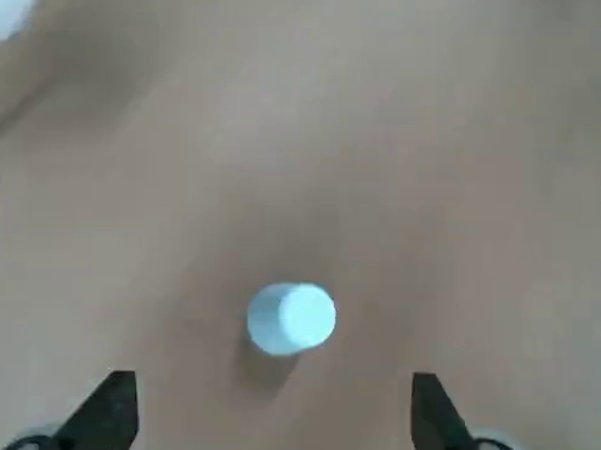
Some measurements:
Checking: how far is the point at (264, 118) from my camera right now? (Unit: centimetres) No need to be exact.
56 centimetres.
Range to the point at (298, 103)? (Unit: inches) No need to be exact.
23 inches.
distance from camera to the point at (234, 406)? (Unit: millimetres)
470 millimetres.
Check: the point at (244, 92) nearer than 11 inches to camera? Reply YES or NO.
NO.
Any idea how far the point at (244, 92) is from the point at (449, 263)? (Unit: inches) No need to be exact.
13 inches.
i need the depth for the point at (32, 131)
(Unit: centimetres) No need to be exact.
47 centimetres.
